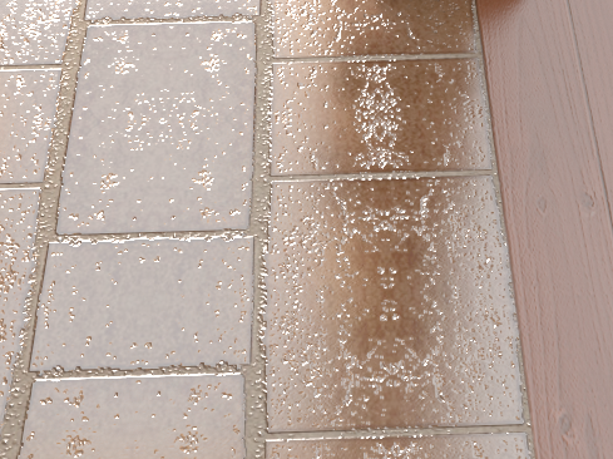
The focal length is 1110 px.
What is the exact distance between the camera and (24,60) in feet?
7.37

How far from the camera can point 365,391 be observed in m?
1.77

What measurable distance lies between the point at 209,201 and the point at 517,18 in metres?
0.75

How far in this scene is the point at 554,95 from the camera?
2.13 metres

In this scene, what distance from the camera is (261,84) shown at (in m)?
2.18

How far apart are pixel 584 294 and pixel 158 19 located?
3.41 ft

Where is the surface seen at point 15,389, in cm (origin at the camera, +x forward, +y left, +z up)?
(180, 47, -26)

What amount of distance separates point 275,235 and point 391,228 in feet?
0.67

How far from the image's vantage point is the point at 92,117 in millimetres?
2149

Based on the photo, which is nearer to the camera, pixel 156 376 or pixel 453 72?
pixel 156 376

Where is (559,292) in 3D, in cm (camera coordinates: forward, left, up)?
(186, -43, -11)

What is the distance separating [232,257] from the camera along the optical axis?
194cm

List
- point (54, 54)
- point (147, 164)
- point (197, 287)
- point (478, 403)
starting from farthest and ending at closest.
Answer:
point (54, 54)
point (147, 164)
point (197, 287)
point (478, 403)

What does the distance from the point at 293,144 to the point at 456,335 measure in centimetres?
50

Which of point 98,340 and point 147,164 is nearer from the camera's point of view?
point 98,340

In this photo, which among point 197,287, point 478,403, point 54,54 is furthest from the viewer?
point 54,54

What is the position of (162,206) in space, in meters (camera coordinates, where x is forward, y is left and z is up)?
(2.01, 0.26, 0.04)

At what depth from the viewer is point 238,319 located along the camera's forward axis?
1860 mm

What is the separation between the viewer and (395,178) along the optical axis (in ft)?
6.64

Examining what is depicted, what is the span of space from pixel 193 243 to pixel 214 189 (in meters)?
0.12

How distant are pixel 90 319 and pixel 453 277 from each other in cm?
61

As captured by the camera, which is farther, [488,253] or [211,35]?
[211,35]

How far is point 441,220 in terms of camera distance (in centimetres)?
196
